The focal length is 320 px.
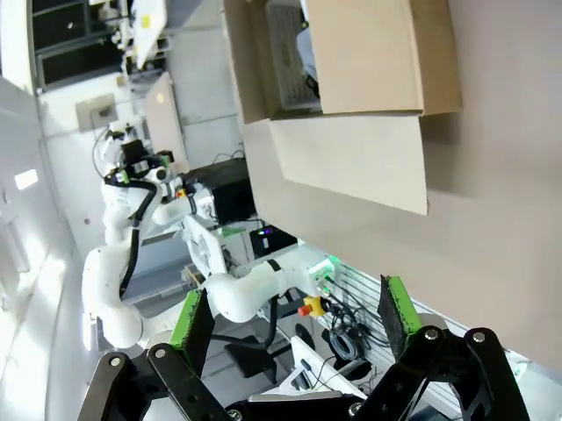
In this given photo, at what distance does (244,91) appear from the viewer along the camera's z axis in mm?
551

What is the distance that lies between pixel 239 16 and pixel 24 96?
6170 mm

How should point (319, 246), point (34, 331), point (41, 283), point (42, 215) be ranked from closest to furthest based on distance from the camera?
point (319, 246) → point (34, 331) → point (41, 283) → point (42, 215)

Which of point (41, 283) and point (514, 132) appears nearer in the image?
point (514, 132)

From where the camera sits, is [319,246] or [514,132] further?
[319,246]

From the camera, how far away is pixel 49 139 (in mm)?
5159

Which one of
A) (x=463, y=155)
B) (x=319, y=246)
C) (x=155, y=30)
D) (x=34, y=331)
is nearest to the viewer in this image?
(x=463, y=155)

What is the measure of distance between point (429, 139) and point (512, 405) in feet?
1.409

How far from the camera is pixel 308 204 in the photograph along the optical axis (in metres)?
0.782

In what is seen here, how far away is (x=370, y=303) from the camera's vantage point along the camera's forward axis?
35.63 inches

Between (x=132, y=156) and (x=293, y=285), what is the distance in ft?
2.044

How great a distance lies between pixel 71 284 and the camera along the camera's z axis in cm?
448.7

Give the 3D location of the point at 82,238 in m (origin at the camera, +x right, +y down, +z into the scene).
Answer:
(-4.372, 0.457, 6.021)

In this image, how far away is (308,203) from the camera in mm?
782

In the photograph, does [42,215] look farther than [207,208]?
Yes

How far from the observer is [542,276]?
31.6cm

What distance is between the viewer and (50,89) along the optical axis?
487.9 cm

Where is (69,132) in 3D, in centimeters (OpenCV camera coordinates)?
(-435.9, -175.6, 537.3)

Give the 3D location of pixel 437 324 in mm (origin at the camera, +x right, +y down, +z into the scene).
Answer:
(58, 40, 104)

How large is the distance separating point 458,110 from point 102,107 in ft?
22.631

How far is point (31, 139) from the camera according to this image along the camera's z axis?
4.317 meters

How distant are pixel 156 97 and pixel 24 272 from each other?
2.715 meters

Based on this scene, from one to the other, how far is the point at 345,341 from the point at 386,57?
3.141ft
